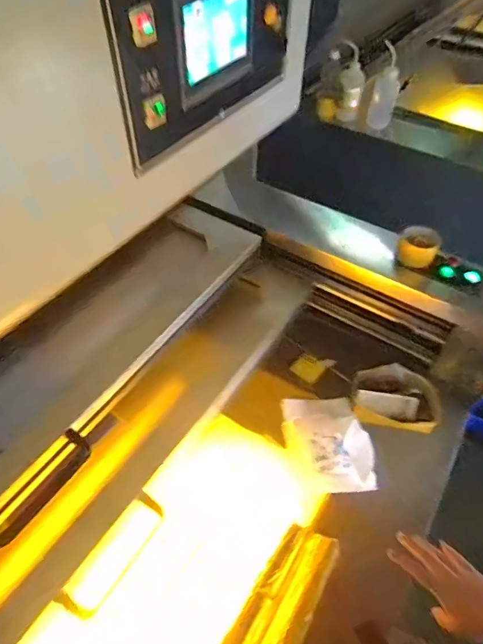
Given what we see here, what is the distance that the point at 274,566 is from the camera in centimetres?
73.5

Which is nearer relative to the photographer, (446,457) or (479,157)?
(446,457)

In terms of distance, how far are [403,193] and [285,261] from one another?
744 millimetres

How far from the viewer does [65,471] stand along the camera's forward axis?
2.266ft

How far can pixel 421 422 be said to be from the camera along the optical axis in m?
0.967

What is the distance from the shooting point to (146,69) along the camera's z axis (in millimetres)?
530

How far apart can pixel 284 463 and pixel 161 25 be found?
811mm

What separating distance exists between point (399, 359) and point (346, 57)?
0.907m

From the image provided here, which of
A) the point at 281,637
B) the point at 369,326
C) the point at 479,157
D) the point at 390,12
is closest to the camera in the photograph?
the point at 281,637

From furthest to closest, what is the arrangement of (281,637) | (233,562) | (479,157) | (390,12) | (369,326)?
1. (390,12)
2. (479,157)
3. (369,326)
4. (233,562)
5. (281,637)

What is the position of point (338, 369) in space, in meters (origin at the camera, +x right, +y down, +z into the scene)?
(0.249, 0.122, 1.078)

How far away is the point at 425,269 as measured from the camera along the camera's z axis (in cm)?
92.9

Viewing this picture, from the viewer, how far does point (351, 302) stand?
102.6 cm

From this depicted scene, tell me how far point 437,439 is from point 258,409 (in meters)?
0.471

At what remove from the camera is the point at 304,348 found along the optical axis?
1.094m

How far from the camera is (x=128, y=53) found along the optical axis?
501 millimetres

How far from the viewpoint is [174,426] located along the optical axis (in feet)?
3.451

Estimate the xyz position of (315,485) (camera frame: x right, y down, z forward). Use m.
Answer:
(0.161, 0.357, 0.916)

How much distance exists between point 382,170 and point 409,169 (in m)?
0.084

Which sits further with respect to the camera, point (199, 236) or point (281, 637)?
point (199, 236)

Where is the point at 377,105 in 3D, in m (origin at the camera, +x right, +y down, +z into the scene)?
(0.421, -0.671, 1.304)

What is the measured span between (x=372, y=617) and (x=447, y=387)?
1.771 ft

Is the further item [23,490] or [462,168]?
[462,168]
